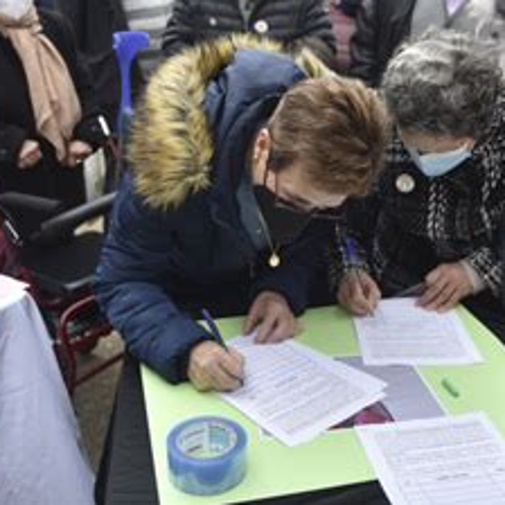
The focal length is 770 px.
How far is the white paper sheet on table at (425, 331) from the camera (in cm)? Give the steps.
Edges: (355, 333), (469, 333)
Real size: about 26.3 cm
Size in pixels = 469 - 355 = 114 px
Depth = focal length * real size / size in pixels = 770 * 26.3 / 114 = 177.6 cm
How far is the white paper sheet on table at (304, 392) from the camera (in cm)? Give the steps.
Edges: (227, 341), (371, 405)
Real size: about 31.4 cm
Size in pixels = sqrt((371 - 227)^2 + (405 - 341)^2) = 158 px
Depth = focal length * real size / size in pixels = 770 * 31.4 / 158 = 153.0 cm
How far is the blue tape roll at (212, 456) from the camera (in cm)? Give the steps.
Edges: (166, 456), (247, 456)
Real size: about 13.2 cm
Size in pixels = 247 - 166 = 81 px
Depth = focal length * real size / size in pixels = 770 * 13.2 / 81 = 125.5 cm
